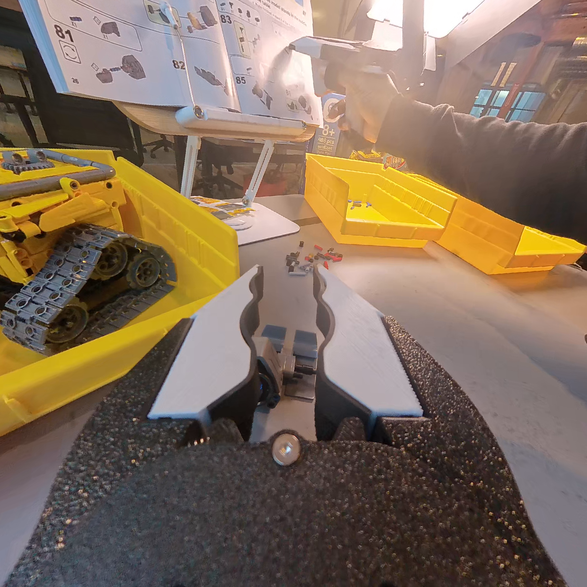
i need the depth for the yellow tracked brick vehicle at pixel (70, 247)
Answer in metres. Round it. That's 0.18 meters.
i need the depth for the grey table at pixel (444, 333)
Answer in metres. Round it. That's 0.29 meters.
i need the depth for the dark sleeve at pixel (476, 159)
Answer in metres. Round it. That's 0.31 meters.
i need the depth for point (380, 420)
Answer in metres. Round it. That's 0.06 meters.
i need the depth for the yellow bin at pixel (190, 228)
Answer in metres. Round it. That's 0.23 meters.
